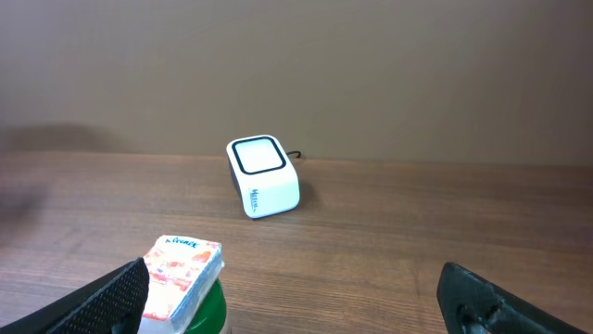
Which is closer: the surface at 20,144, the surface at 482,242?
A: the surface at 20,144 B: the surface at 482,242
B
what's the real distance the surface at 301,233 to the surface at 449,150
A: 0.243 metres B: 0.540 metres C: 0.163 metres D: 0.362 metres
D
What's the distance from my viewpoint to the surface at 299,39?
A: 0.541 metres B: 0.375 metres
A
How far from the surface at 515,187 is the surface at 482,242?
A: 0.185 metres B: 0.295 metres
A
